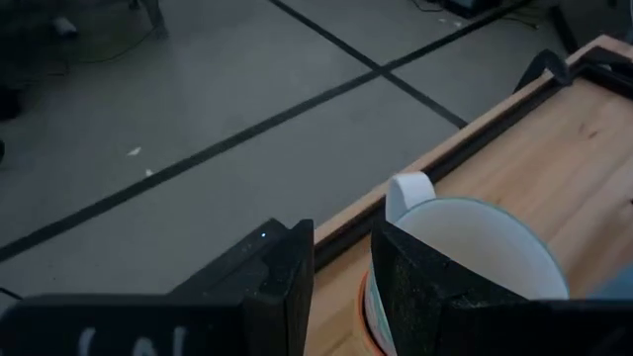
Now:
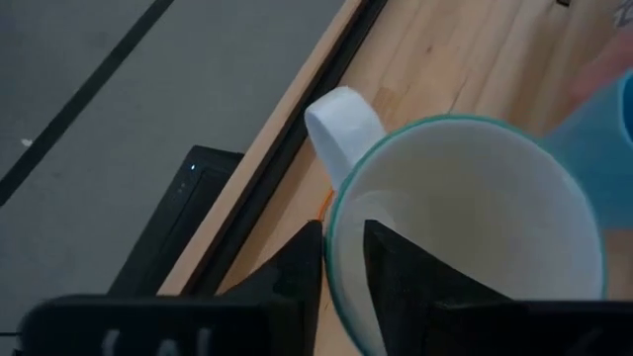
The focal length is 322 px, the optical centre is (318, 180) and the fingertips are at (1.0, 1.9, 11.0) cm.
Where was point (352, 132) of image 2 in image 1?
[414, 197]
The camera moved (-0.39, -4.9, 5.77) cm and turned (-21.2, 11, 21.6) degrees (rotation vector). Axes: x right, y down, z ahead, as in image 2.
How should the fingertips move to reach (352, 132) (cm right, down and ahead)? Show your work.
Same point in image 1: (414, 197)
Lens distortion: small
With the camera's turn undone = (414, 197) rotated by (21.2, -11, -21.6) degrees = (331, 52)
Disparity in y = 52 - 132 = -80 px
Pixels from centre = 52 - 180 = -128 px
Depth = (focal length * move down - pixels from centre * move ahead) / disparity = (322 * (-4.9) - (-128) * 5.77) / (-80) = (-1577.8 - (-738.56)) / (-80) = -839.24 / (-80) = 10.5 cm
Right of the camera = (x - centre x) * depth / focal length = (352 - 318) * 10.5 / 322 = 1.1 cm
Down from the camera = (y - centre y) * depth / focal length = (132 - 180) * 10.5 / 322 = -1.6 cm
Offset = (right, down, depth) - fingertips = (1.1, -1.6, 10.5) - (1.0, 1.9, 11.0) = (0.1, -3.5, -0.5) cm
Would the fingertips close on that exact spot? no
